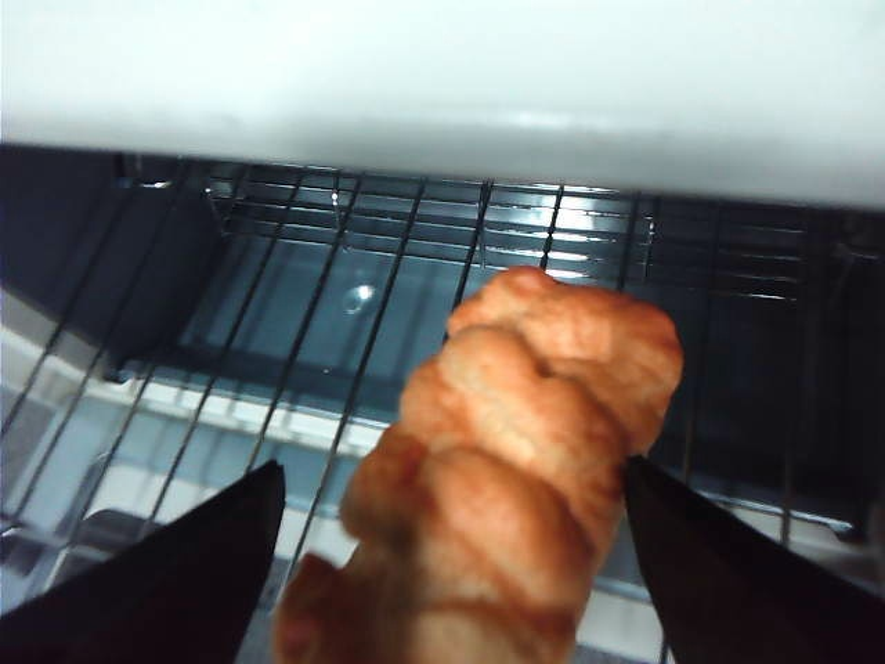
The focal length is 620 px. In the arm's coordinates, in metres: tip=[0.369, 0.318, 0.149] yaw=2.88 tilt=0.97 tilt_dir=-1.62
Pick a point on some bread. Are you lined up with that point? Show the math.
Bread: pixel (484, 508)
Spot straight below the gripper: (458, 479)
Gap right in the picture ≈ 0.007 m
Gap up in the picture ≈ -0.007 m
Picture right, in the arm's axes = (cos(yaw), sin(yaw)) = (cos(2.88), sin(2.88)) = (-0.966, 0.259)
Picture up, in the arm's axes = (-sin(yaw), cos(yaw)) = (-0.259, -0.966)
Move = gap right * picture right + gap up * picture up = 0.007 * (-0.966, 0.259) + (-0.007) * (-0.259, -0.966) = (-0.005, 0.009) m
New position = tip + move = (0.369, 0.318) + (-0.005, 0.009) = (0.364, 0.327) m
Length of the move = sqrt((-0.005)^2 + 0.009^2) = 0.010 m
Lined up (within 0.02 m)? 0.010 < 0.02, so yes
